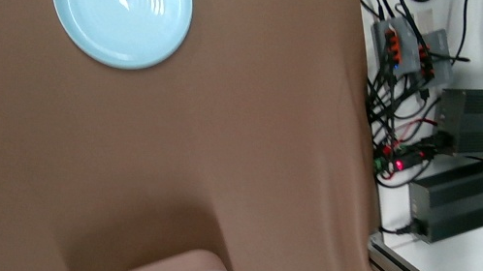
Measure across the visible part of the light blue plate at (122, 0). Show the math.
Real size ~ 18.4 cm
Opposite edges: (54, 4), (191, 4)
Apparent size = 191 - 54 = 137 px
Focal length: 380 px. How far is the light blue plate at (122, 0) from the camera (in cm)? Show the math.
Distance from the camera = focal length * real size / apparent size = 380 * 18.4 / 137 = 51.0 cm
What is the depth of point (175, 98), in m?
0.59
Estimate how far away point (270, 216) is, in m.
0.68
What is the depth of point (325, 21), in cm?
61.7
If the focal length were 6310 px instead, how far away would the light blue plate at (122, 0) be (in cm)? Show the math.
Distance from the camera = focal length * real size / apparent size = 6310 * 18.4 / 137 = 847.5 cm
